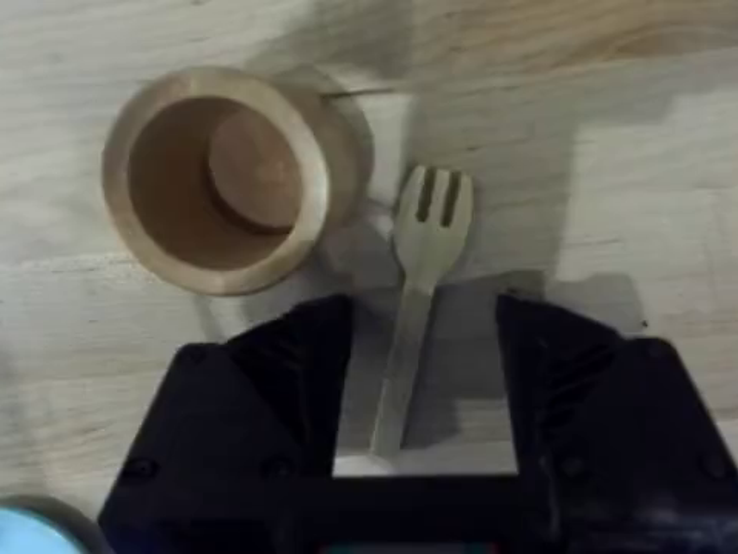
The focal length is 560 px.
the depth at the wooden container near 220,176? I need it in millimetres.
192 mm

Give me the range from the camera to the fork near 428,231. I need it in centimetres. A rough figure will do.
19 cm

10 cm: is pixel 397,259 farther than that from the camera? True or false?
true

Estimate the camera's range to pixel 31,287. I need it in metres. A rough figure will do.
0.22 m

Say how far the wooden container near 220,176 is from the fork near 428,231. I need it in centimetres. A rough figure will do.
7 cm

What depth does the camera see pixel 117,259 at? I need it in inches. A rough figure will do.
8 in

